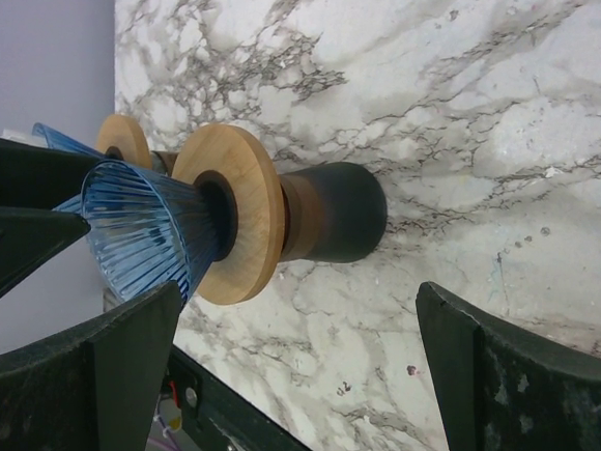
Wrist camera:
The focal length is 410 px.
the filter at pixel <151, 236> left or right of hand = Left
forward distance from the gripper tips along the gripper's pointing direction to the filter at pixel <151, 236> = 8.8cm
